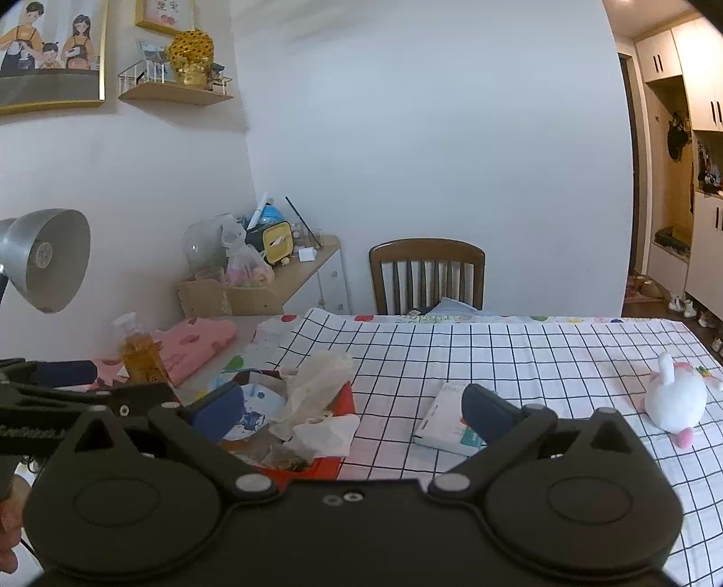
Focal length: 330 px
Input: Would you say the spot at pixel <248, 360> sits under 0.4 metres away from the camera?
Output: no
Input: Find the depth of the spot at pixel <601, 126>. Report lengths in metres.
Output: 0.910 metres
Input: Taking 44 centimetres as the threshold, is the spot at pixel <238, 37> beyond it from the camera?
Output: yes
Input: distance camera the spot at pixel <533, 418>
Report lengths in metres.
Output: 0.079 metres
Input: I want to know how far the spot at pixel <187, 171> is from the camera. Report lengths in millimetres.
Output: 941 millimetres
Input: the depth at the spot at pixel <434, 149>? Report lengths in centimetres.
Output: 114.3 centimetres
